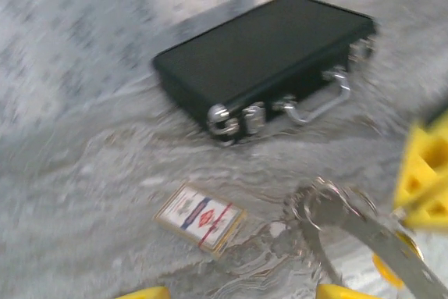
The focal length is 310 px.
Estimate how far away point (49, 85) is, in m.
0.519
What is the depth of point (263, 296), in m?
0.286
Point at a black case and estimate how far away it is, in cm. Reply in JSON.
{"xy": [227, 74], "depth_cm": 40.9}
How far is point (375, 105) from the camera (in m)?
0.422
